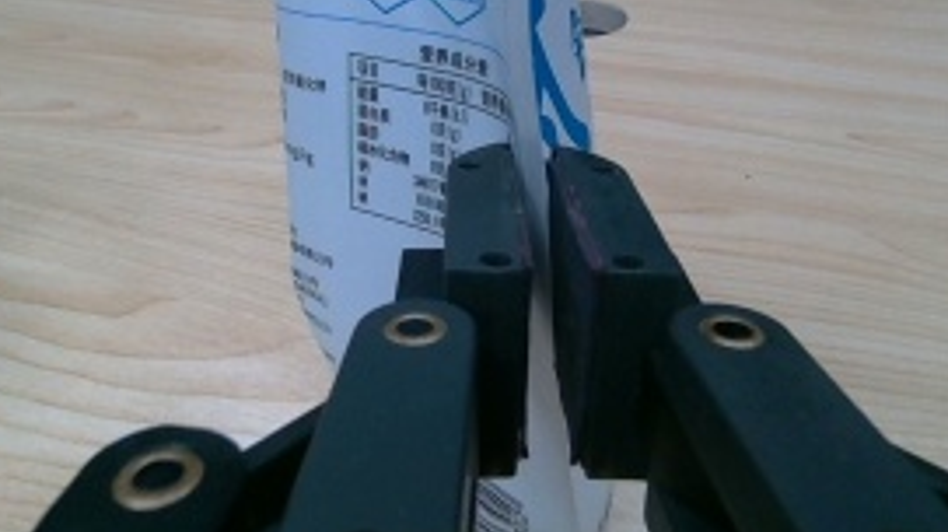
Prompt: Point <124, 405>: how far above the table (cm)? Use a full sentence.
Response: Point <124, 405> is 0 cm above the table.

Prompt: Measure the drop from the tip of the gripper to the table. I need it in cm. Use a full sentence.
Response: The fingertips are 9 cm off the table.

